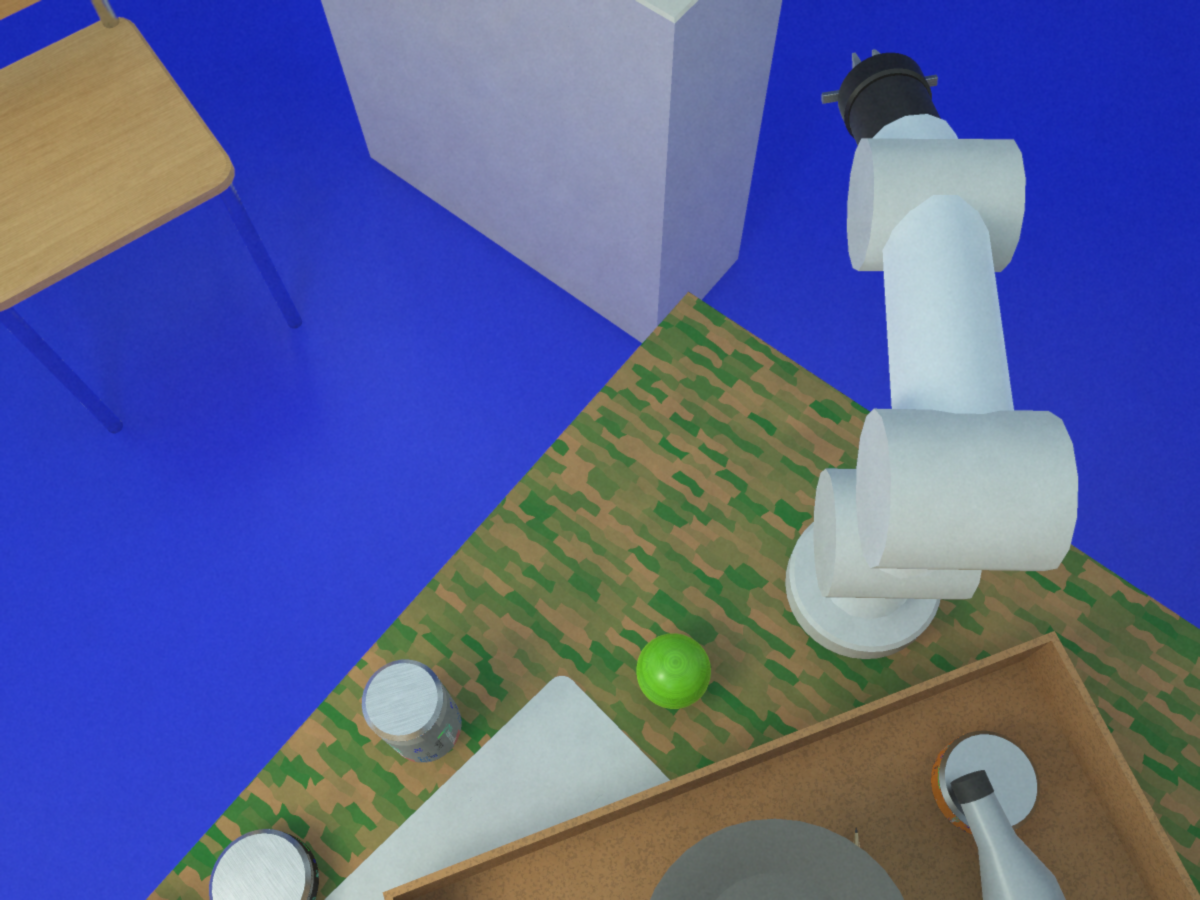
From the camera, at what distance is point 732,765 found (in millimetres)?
923

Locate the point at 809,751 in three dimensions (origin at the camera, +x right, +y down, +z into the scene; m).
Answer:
(0.186, 0.268, 0.993)

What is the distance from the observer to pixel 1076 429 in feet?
6.694

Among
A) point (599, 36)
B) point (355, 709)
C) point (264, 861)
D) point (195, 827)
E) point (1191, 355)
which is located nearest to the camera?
point (264, 861)

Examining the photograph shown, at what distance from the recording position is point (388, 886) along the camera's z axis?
37.66 inches

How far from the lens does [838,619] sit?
3.317 feet

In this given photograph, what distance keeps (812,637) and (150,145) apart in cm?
133.1

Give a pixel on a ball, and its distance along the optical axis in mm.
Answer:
(673,671), 964 mm

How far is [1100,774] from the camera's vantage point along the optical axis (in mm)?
953

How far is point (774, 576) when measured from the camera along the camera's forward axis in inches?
41.92

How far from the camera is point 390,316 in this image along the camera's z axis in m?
2.161

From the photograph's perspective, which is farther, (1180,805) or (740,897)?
(1180,805)

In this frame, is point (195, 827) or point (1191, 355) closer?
point (195, 827)

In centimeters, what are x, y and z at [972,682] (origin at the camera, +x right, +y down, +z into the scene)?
(33.8, 21.1, 101.6)

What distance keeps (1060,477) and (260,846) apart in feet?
2.284

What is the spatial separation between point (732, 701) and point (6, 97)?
5.104ft

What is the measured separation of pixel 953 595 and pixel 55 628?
1602 mm

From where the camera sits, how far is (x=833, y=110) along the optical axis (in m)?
2.346
